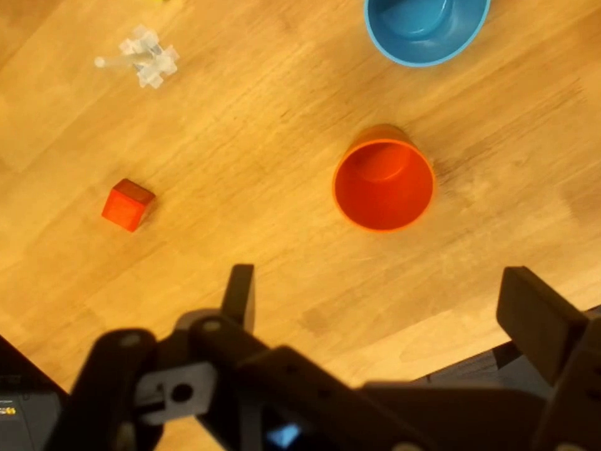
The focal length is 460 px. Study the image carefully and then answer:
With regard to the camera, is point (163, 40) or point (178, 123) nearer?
point (163, 40)

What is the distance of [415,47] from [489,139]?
11.6 centimetres

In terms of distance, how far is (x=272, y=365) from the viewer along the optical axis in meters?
0.09

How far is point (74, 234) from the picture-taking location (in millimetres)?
513

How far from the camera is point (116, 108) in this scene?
1.443ft

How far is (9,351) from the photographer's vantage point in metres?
1.46

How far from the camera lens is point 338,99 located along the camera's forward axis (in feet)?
1.35

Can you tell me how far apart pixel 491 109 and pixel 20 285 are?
0.56m

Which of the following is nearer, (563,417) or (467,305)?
(563,417)

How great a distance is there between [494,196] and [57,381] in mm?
604

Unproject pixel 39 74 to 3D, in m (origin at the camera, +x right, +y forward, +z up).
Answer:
(-0.249, 0.434, 0.144)

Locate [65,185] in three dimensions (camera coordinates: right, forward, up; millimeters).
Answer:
(-251, 486, 43)

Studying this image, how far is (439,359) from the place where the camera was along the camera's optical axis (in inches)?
20.79

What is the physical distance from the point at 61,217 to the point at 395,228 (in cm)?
36.7

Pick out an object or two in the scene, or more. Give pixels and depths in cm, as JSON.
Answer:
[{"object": "red cup", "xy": [385, 185], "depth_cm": 43.0}, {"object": "blue cup", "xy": [428, 32], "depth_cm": 37.1}]

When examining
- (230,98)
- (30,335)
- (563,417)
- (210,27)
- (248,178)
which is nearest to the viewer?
(563,417)

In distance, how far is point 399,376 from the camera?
0.55 m

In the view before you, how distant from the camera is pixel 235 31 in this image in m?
0.40
